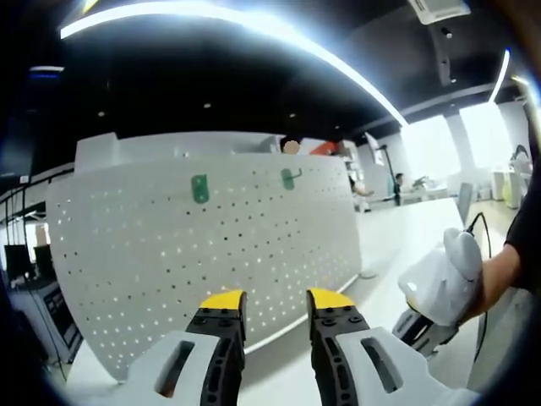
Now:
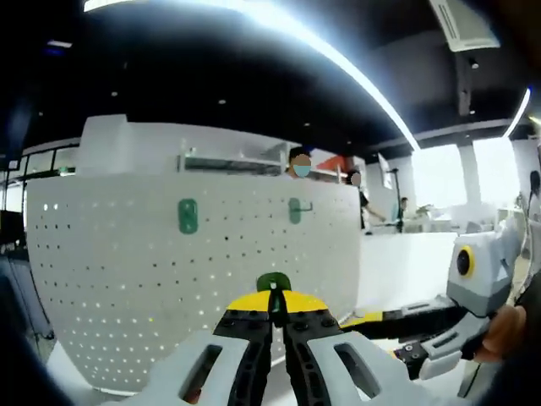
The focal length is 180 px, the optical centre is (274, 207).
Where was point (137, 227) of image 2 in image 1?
[158, 203]
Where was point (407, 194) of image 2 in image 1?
[401, 169]
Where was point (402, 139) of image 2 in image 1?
[389, 116]
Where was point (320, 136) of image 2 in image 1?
[308, 125]
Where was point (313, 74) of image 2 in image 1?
[291, 65]
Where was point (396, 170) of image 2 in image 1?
[385, 146]
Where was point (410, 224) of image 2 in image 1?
[408, 197]
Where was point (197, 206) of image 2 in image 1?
[207, 180]
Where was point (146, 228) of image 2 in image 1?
[167, 202]
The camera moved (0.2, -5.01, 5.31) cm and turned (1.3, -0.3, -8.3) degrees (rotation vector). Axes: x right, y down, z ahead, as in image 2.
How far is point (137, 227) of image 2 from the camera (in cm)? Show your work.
Match in image 1: (158, 203)
Lens distortion: too large to triangulate
Depth by eye: about 17.2 cm
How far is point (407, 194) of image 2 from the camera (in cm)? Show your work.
Match in image 1: (401, 169)
Lens distortion: too large to triangulate
Depth by eye: about 379.2 cm
